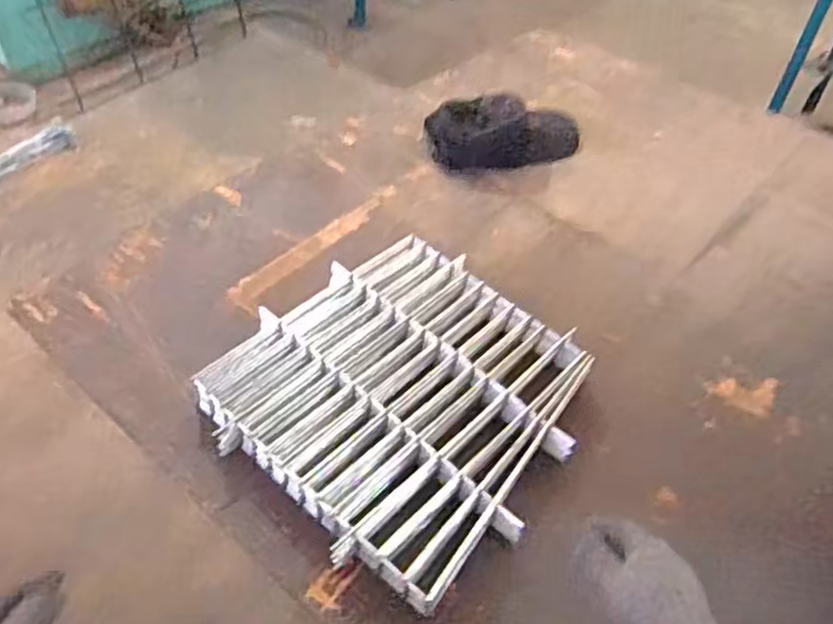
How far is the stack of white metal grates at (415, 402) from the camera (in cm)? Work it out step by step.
Edges: (286, 311), (519, 540)
Real span ≈ 37.5 cm
Span in the image = √((519 - 286)² + (540 - 311)²) = 327 px
Focal length ≈ 700 px
Depth = focal length · real span / span in the image = 700 · 37.5 / 327 = 80.3 cm
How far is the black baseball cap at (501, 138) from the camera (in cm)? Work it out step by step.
Edges: (425, 142), (577, 123)
Real span ≈ 25.8 cm
Span in the image = √((577 - 425)² + (142 - 123)²) = 153 px
Depth = focal length · real span / span in the image = 700 · 25.8 / 153 = 118.0 cm
